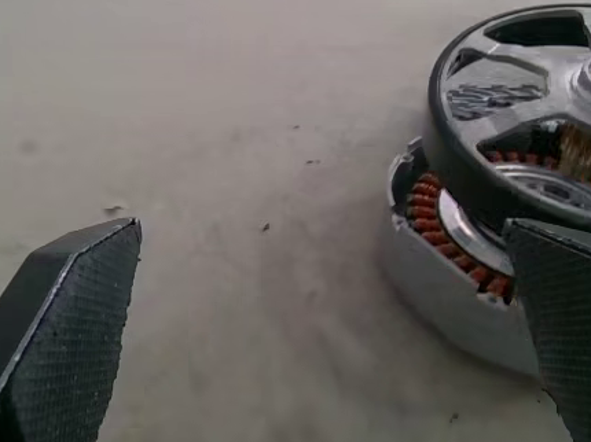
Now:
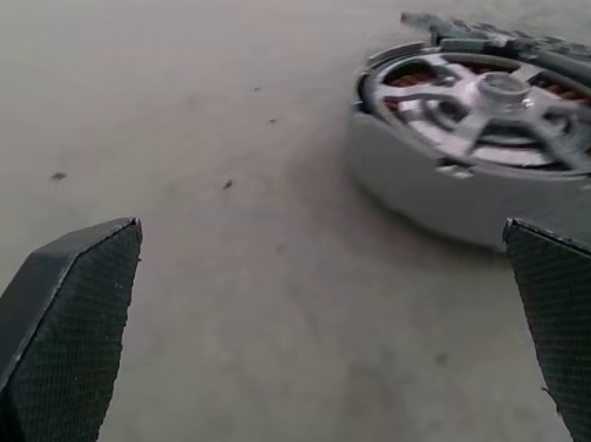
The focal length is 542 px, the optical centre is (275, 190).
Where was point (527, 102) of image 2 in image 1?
moved
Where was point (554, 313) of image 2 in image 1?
on the gripper
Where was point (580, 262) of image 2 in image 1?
on the gripper
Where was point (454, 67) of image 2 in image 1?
moved
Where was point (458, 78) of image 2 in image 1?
moved
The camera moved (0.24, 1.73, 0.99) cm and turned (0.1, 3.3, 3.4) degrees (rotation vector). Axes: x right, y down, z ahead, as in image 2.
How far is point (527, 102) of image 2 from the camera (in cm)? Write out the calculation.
Match in image 1: it moved, so can't triangulate
Depth by eye ~ 19.4 cm
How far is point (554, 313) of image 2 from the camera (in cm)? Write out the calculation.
Match in image 1: it moves with the camera, so can't triangulate
Depth by eye ~ 8.4 cm
